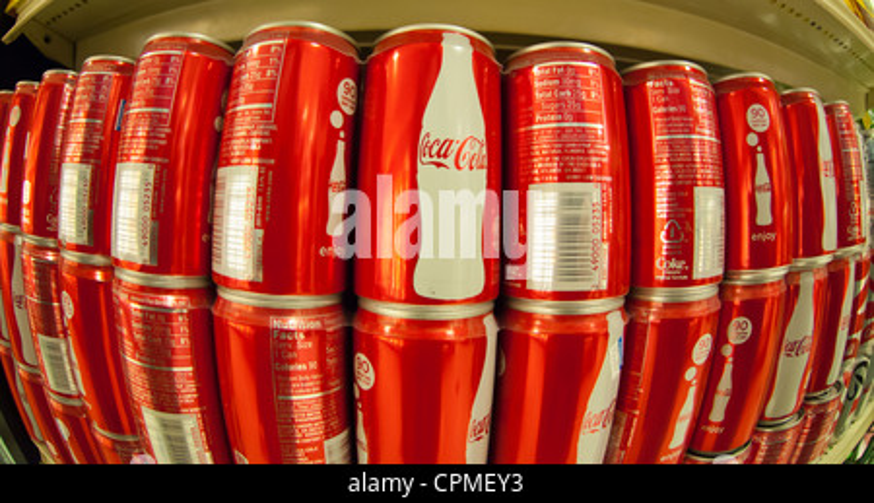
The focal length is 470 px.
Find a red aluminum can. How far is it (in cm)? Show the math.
Location: (430, 169)
Opposite edges: (426, 303), (436, 26)
Apparent span = √((436 - 426)² + (303 - 26)²) = 277 px
Real span ≈ 10.7 cm
Depth = focal length · real span / apparent span = 470 · 10.7 / 277 = 18.2 cm
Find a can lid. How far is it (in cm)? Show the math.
Location: (426, 309)
Opposite edges: (358, 303), (490, 311)
Apparent span = √((490 - 358)² + (311 - 303)²) = 132 px
Real span ≈ 5.1 cm
Depth = focal length · real span / apparent span = 470 · 5.1 / 132 = 18.2 cm
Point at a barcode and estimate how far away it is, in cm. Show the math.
Location: (237, 224)
Opposite edges: (235, 166), (237, 278)
Apparent span = √((237 - 235)² + (278 - 166)²) = 112 px
Real span ≈ 4.4 cm
Depth = focal length · real span / apparent span = 470 · 4.4 / 112 = 18.5 cm
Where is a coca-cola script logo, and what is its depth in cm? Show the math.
Location: (453, 152)
Opposite edges: (420, 150), (486, 158)
Apparent span = √((486 - 420)² + (158 - 150)²) = 66 px
Real span ≈ 2.5 cm
Depth = focal length · real span / apparent span = 470 · 2.5 / 66 = 17.8 cm
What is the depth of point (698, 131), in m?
0.209
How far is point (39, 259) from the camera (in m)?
0.262
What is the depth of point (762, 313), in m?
0.235
